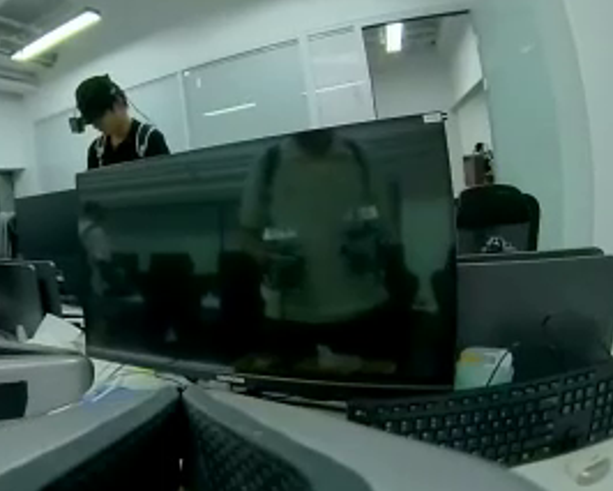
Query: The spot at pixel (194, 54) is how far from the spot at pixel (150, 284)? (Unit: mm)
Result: ~3060 millimetres
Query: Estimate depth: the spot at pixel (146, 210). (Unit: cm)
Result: Roughly 51.6 centimetres.
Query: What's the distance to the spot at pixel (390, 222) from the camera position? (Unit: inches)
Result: 18.2 inches, roughly.
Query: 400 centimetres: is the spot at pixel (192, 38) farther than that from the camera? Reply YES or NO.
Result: NO.
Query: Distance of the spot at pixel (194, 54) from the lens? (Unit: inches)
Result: Maybe 111.9 inches.
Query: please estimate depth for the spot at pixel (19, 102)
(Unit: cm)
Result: 327.0 centimetres from the camera.
